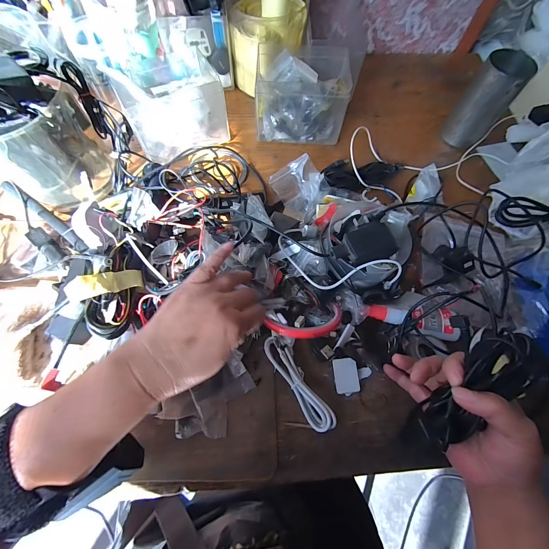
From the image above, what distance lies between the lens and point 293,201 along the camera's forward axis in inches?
15.51

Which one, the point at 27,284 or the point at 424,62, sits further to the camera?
the point at 424,62

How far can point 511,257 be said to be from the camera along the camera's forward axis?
34.9cm

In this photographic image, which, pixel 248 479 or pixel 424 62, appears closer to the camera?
pixel 248 479

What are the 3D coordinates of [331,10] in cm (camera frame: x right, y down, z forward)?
(10.3, -47.5, 49.1)

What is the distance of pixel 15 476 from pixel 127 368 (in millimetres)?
77

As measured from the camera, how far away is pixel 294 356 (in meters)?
0.317

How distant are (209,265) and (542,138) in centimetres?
44.1

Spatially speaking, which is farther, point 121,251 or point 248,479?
point 121,251

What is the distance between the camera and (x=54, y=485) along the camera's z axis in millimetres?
171

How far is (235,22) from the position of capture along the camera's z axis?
1.342 feet

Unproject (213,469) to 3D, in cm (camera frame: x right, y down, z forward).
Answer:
(-6.0, 19.0, 26.6)

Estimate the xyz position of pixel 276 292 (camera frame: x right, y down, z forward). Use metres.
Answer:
(0.003, 0.020, 0.317)

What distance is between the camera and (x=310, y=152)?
453 millimetres

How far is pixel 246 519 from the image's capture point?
35.3 centimetres

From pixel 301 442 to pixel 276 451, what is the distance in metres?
0.028

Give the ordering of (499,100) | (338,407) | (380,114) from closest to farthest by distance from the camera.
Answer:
1. (338,407)
2. (499,100)
3. (380,114)

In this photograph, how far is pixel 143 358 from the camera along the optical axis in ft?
0.667

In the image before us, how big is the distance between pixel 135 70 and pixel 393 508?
126.6 cm

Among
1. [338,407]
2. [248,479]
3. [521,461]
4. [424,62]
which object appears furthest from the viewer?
[424,62]

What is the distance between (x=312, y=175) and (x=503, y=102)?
29.3cm

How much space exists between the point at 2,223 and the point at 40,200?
0.064 m

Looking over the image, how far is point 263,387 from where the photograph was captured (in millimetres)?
299
